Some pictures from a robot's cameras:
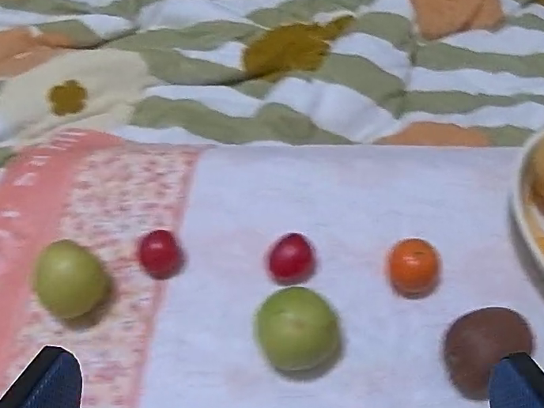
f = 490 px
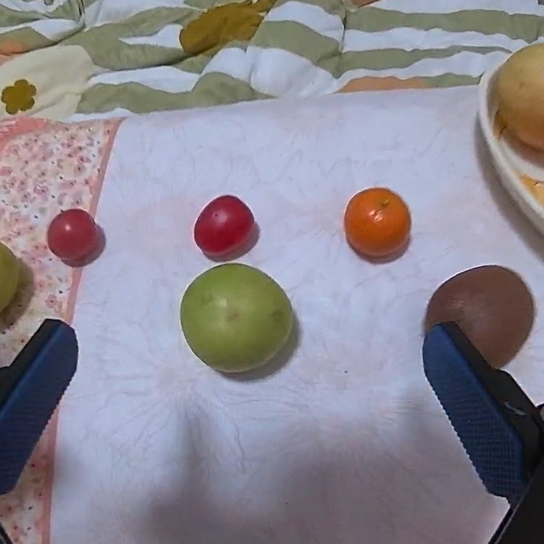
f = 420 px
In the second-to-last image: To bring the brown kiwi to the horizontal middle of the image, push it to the left.
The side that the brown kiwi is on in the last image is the right.
